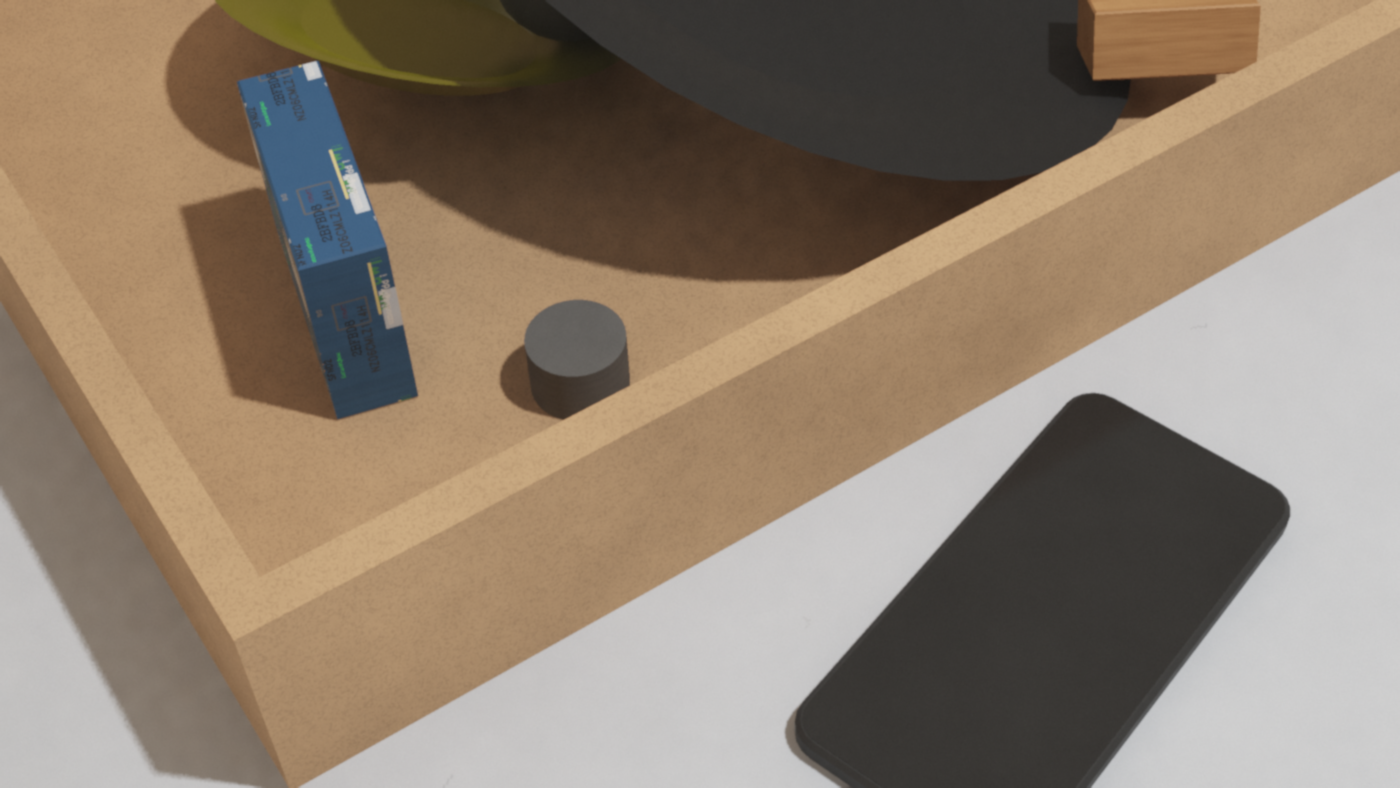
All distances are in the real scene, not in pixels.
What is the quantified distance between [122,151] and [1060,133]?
32.3 centimetres

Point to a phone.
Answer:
(1048, 612)

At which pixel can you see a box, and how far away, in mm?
[329,239], 571 mm

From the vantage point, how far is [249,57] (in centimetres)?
72.7

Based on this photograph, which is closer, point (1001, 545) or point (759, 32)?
point (1001, 545)

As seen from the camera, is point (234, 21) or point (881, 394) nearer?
point (881, 394)

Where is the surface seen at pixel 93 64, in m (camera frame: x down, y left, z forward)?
(-0.120, 0.221, 0.727)

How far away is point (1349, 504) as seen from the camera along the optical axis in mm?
590

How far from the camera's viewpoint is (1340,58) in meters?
0.604

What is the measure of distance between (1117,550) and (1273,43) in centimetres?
24.0

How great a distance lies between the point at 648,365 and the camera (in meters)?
0.628

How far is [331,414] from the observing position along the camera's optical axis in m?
0.619

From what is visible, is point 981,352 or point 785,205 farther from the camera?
point 785,205

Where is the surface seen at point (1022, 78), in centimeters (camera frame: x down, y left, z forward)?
(-10.8, -11.1, 68.6)

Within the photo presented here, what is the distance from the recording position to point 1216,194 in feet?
2.019

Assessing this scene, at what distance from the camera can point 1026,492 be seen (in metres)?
0.586

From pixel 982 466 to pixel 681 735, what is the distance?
0.128 meters

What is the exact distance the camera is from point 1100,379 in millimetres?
624

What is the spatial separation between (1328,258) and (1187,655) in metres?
0.170
